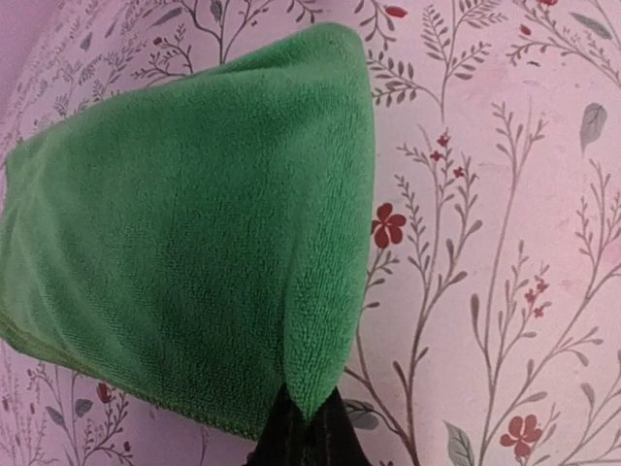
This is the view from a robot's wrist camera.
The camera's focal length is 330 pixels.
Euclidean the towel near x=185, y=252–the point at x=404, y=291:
80 millimeters
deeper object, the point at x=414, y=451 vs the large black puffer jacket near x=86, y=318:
large black puffer jacket not visible
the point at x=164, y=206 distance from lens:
126 millimeters
